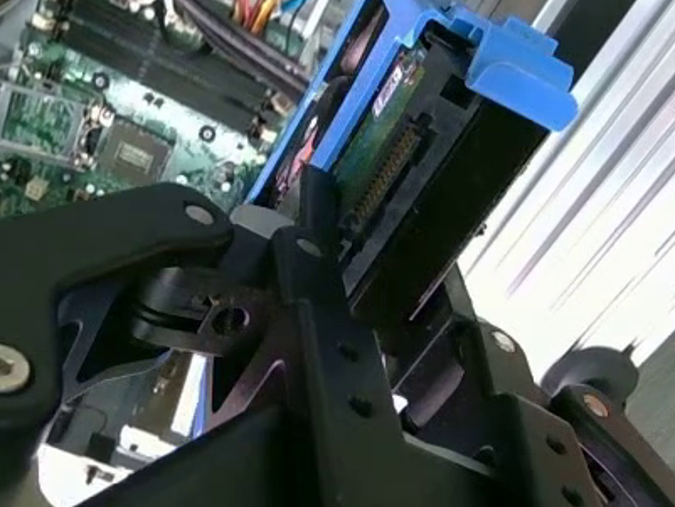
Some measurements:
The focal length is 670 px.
- lens-to-pixel <172, 324> distance: 106 mm.
- depth order pixel <601, 374> vs pixel <234, 16> - farther: Pixel <601, 374>.
- pixel <406, 78>-pixel <635, 443> closer to camera: Pixel <635, 443>.
- pixel <413, 167> camera distance: 126 mm.
